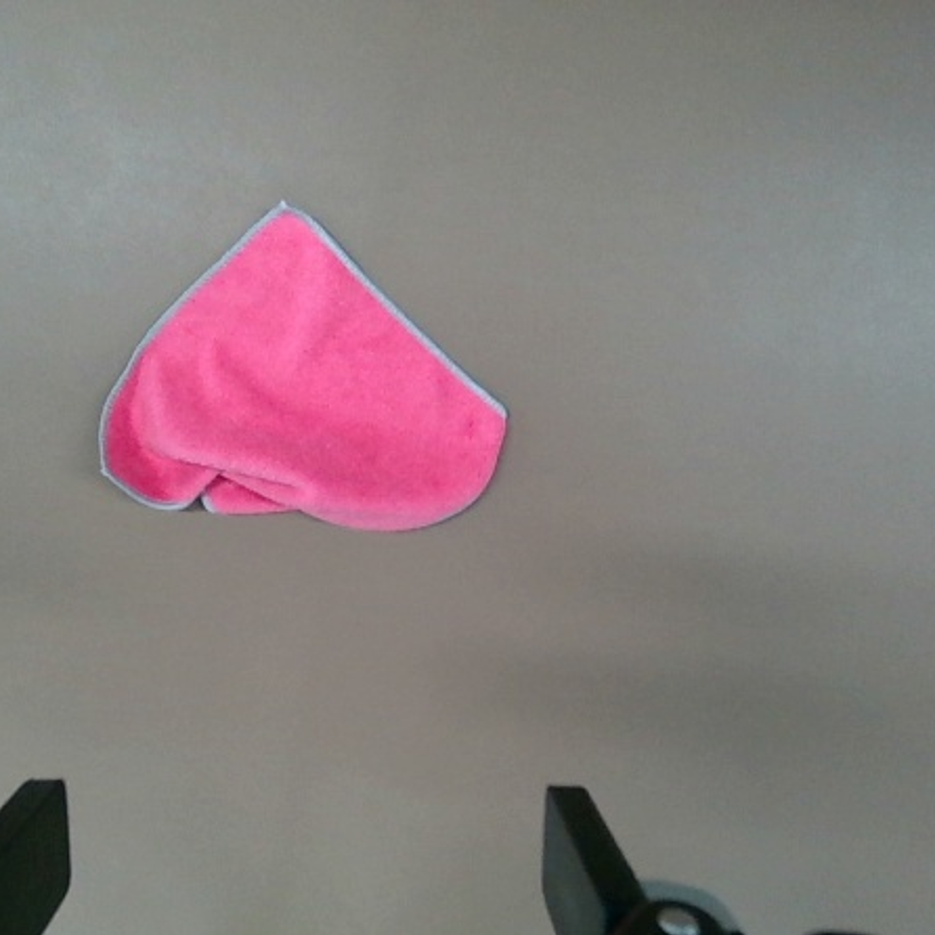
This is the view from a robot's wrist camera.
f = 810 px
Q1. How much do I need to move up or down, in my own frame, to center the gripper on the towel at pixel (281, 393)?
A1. 9.0 centimetres up

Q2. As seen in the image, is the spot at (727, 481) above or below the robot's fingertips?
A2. above

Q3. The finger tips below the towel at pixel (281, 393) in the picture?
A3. yes

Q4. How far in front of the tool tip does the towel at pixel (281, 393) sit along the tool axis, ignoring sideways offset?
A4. 38.3 centimetres

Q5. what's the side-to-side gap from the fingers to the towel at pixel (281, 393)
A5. 4.2 centimetres to the left

